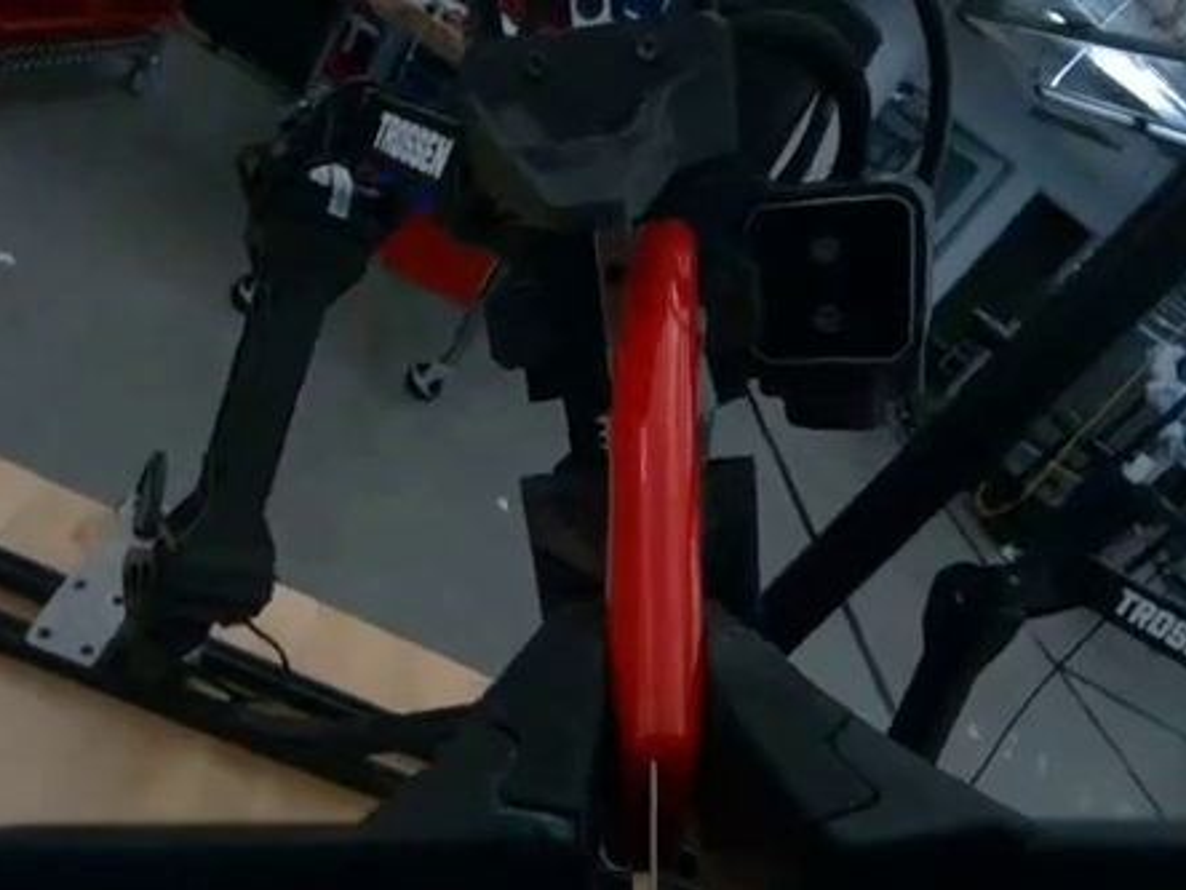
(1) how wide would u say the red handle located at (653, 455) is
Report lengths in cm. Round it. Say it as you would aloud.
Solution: One centimetre.
